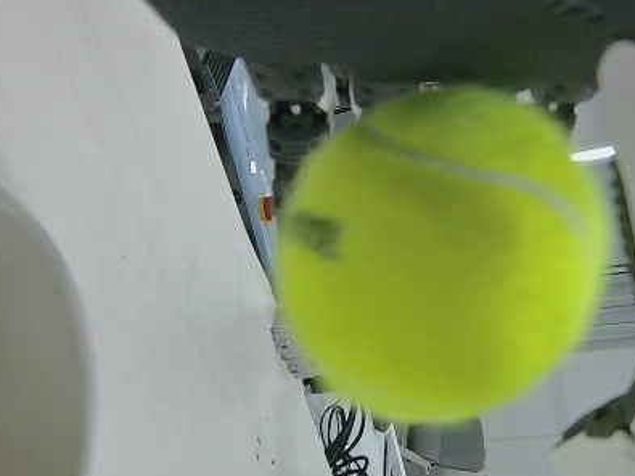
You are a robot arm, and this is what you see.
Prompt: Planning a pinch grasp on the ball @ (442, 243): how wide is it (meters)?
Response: about 0.047 m

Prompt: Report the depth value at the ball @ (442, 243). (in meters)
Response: about 0.092 m

